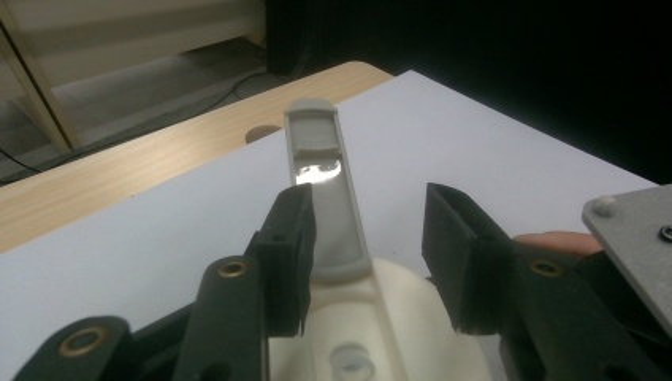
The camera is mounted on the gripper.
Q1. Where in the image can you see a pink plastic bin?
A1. I can't spot any pink plastic bin.

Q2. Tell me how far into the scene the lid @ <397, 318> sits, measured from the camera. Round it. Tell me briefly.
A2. It's 11 centimetres away.

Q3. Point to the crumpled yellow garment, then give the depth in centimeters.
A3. I can't spot any crumpled yellow garment.

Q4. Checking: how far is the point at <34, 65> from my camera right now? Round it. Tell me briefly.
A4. The point at <34, 65> sits about 107 centimetres away.

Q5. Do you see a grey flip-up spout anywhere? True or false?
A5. True

